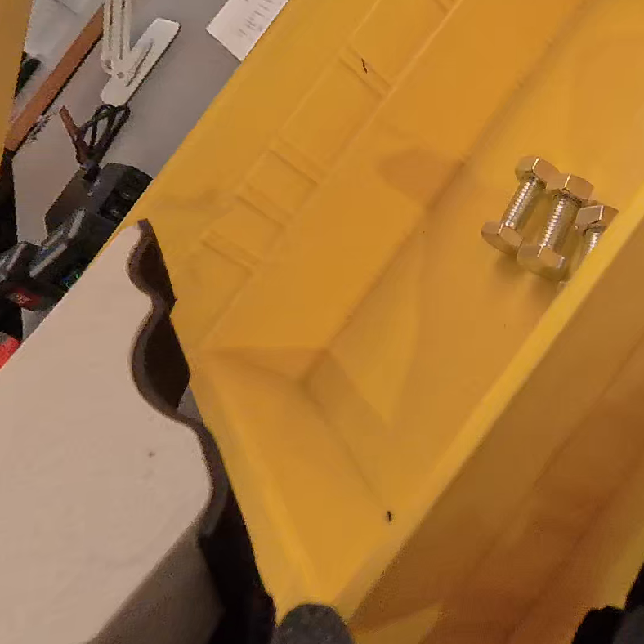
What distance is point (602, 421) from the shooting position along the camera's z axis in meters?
0.110

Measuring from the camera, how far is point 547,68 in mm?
273

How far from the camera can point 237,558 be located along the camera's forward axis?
0.081 metres

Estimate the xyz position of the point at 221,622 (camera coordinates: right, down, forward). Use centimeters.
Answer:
(-0.9, 3.3, 8.1)

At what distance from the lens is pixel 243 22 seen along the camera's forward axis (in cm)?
79.5

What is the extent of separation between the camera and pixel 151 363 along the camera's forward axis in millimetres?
102

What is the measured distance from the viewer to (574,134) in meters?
0.241

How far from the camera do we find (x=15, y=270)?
29.69 inches

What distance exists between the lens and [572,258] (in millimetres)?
215

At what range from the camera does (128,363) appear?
3.89 inches

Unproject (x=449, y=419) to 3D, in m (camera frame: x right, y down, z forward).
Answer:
(0.047, 0.034, 0.229)
